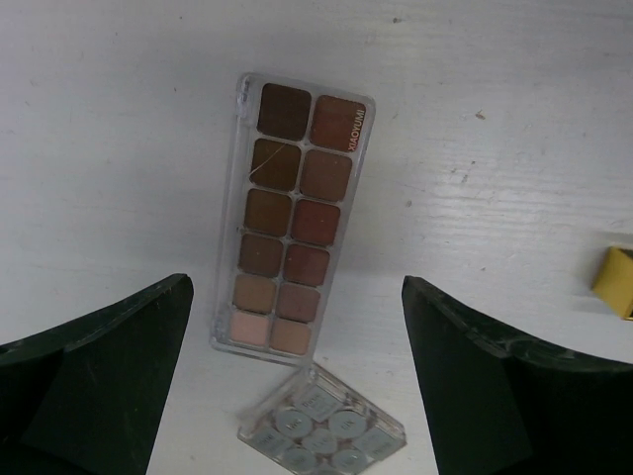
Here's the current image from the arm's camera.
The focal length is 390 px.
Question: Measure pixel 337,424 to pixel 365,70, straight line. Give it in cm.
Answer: 17.7 cm

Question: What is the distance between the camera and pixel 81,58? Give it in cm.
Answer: I'd say 15.4 cm.

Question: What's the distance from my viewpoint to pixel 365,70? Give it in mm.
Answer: I'd estimate 146 mm.

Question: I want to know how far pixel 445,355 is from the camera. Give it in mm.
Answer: Roughly 103 mm from the viewpoint.

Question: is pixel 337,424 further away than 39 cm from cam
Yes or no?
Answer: no

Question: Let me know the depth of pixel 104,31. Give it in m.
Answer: About 0.149 m.

